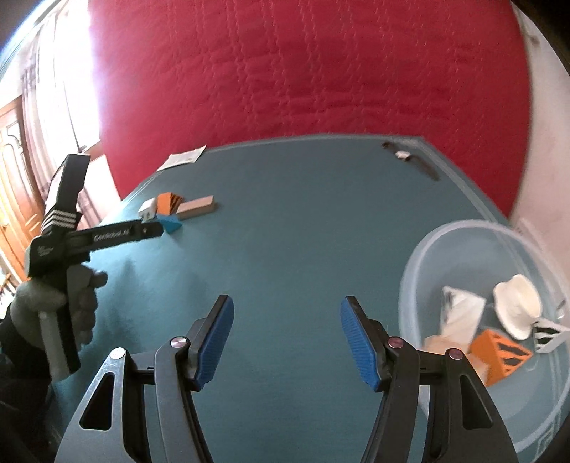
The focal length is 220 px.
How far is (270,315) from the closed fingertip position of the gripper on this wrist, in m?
0.055

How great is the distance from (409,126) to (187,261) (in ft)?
2.002

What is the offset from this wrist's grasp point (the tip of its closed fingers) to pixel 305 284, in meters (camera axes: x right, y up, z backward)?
(0.016, -0.001, -0.066)

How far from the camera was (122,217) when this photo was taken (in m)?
0.372

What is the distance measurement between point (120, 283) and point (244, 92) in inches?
21.63

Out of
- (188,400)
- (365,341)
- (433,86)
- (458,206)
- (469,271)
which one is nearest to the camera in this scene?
(188,400)

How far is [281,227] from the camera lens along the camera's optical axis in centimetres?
26.3

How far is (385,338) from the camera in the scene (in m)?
0.076

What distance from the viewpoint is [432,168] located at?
33.7 centimetres

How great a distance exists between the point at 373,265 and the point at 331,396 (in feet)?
0.410

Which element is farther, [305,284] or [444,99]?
[444,99]

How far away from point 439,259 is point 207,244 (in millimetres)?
253

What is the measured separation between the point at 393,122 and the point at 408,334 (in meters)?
0.570

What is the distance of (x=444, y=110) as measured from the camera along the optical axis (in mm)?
411

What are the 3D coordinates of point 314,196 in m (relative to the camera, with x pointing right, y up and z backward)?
(0.040, 0.064, -0.303)

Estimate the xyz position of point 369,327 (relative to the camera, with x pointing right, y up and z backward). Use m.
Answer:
(0.035, -0.036, -0.084)

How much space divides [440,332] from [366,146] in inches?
16.63

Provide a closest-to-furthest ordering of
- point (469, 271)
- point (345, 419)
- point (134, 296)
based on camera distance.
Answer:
point (345, 419) → point (469, 271) → point (134, 296)

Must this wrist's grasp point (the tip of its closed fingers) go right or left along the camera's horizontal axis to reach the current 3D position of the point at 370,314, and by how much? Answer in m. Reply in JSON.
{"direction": "right", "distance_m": 0.066}

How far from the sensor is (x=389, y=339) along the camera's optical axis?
7.5 centimetres

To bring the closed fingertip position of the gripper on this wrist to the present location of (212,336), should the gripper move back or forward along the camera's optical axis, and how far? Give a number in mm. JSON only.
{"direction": "back", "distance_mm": 47}

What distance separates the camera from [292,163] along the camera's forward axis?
1.321ft

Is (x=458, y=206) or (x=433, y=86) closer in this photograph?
(x=458, y=206)

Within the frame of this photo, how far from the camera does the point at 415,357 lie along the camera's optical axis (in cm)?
6.3

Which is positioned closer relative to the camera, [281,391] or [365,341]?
[365,341]

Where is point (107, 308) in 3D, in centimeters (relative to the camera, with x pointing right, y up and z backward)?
(-22.1, -8.1, -19.7)

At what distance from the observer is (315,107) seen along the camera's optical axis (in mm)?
503
